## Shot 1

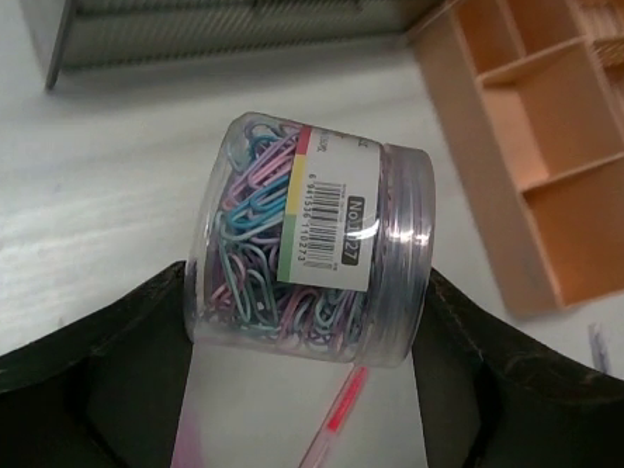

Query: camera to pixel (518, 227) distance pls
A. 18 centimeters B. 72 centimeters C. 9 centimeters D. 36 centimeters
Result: D. 36 centimeters
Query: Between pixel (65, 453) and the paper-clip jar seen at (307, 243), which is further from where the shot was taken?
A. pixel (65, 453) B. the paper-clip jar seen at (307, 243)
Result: B. the paper-clip jar seen at (307, 243)
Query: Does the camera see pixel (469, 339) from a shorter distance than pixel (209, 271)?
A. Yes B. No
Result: A. Yes
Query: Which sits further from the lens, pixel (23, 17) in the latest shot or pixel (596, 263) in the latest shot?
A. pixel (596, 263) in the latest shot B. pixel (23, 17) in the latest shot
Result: A. pixel (596, 263) in the latest shot
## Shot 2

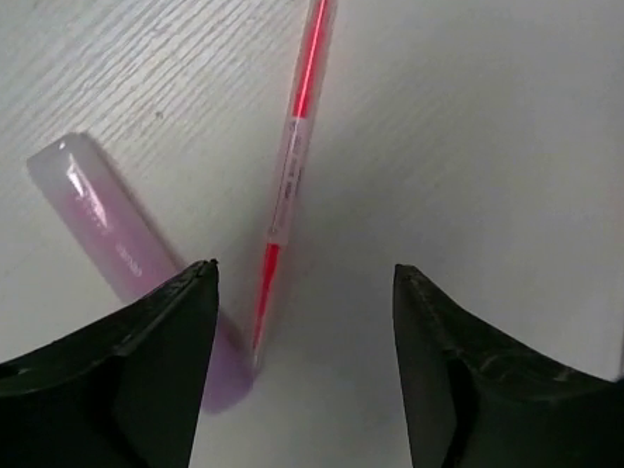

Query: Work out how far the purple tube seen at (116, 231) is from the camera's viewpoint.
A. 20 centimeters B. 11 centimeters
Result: A. 20 centimeters
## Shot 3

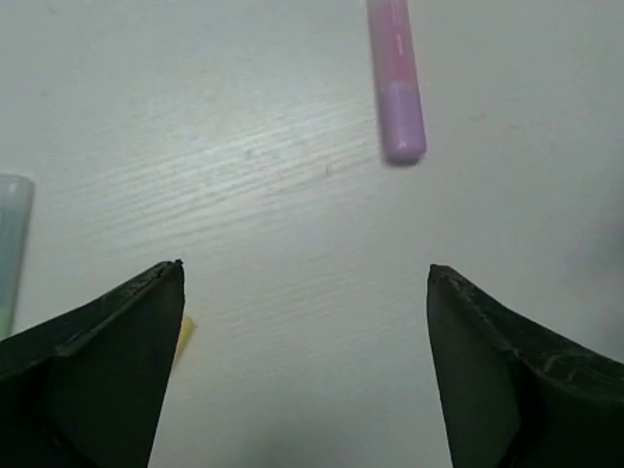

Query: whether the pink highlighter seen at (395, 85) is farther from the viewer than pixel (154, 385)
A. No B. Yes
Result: B. Yes
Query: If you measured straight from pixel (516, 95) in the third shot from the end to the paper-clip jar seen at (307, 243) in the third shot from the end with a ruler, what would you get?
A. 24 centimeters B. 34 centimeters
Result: B. 34 centimeters
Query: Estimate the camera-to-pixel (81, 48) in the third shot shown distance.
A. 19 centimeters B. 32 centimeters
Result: B. 32 centimeters
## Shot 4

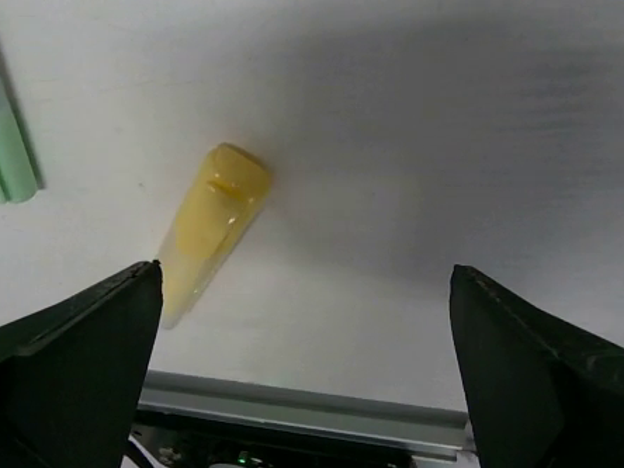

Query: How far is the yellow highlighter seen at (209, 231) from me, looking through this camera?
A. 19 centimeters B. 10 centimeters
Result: A. 19 centimeters
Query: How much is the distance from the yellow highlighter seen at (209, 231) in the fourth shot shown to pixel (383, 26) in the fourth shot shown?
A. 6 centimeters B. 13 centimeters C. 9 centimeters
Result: C. 9 centimeters
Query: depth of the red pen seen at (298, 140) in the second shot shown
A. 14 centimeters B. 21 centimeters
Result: B. 21 centimeters
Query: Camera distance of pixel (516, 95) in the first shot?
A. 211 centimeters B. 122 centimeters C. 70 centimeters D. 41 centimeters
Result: D. 41 centimeters
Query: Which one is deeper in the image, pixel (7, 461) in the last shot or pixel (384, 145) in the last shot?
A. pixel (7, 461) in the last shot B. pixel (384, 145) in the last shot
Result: B. pixel (384, 145) in the last shot
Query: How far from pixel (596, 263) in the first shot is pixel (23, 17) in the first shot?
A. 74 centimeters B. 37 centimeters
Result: B. 37 centimeters
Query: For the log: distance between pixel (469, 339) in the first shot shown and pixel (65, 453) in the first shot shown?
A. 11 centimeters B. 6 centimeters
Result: B. 6 centimeters
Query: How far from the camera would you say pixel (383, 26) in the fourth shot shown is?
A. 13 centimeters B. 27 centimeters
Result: A. 13 centimeters
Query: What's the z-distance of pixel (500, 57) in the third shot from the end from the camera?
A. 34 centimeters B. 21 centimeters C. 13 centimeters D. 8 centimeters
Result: B. 21 centimeters
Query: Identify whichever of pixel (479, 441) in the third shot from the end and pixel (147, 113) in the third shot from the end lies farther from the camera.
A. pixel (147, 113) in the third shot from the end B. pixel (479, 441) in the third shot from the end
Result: A. pixel (147, 113) in the third shot from the end
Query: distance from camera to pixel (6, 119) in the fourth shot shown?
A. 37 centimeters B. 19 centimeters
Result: B. 19 centimeters
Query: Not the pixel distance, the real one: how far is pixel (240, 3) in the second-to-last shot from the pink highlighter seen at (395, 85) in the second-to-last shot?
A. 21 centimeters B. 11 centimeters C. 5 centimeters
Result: B. 11 centimeters
